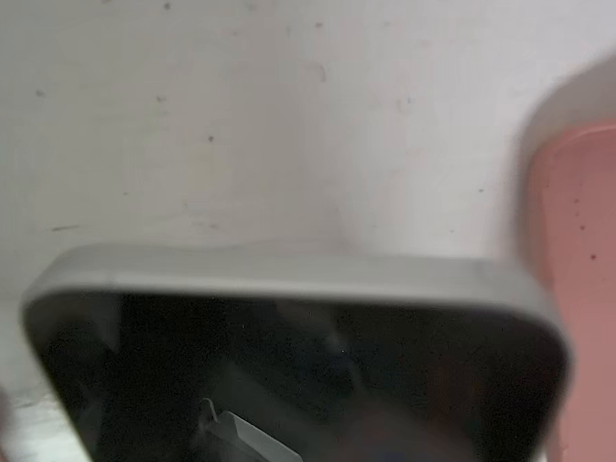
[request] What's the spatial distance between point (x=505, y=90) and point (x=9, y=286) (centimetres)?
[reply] 11.0 cm
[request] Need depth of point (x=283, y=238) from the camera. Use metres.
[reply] 0.101 m
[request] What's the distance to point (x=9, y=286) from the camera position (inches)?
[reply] 3.5 in
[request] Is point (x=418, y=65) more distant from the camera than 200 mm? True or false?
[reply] false
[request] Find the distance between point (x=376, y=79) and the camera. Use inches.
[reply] 3.7 in
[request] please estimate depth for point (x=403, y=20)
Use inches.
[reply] 3.6 in
